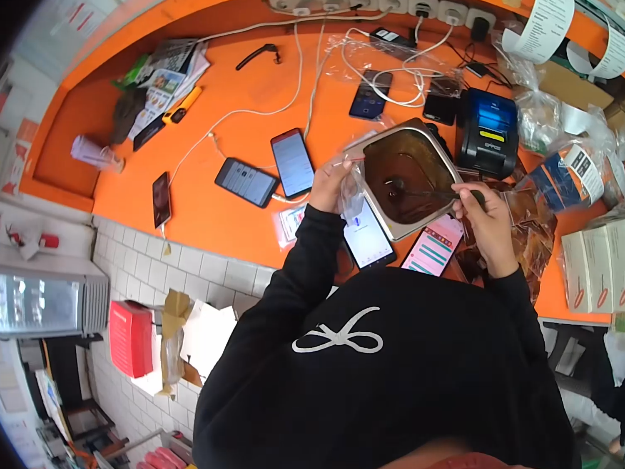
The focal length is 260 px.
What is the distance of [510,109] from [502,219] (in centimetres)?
29.1

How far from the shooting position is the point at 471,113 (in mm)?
389

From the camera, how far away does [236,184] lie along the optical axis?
1.833 feet

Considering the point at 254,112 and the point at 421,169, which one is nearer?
the point at 421,169

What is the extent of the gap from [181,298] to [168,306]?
0.083m

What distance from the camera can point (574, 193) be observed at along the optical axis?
11.29 inches

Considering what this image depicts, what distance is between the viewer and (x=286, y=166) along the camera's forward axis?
53.3 cm

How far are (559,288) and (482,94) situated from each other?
45.0cm

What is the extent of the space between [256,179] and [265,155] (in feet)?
0.191

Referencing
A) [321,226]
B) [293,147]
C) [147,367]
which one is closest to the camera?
[321,226]

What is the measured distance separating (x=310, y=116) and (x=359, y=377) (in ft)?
1.786

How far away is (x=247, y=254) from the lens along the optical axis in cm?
52.4

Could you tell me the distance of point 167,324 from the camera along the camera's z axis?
0.841m

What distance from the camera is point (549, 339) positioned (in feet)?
2.671

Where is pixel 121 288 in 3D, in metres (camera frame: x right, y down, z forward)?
(-1.555, 0.402, 1.591)

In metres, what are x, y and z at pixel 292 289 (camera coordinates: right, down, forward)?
(-0.030, 0.077, 0.358)

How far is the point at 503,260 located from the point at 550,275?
0.855 ft

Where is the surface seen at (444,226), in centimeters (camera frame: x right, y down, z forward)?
(24.3, -1.6, 43.2)

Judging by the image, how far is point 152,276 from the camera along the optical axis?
153.9 cm

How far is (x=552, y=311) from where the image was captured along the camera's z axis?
345 millimetres

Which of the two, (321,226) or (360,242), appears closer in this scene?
(321,226)

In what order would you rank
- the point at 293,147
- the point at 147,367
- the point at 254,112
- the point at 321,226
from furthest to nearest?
the point at 147,367 → the point at 254,112 → the point at 293,147 → the point at 321,226

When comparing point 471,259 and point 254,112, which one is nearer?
point 471,259
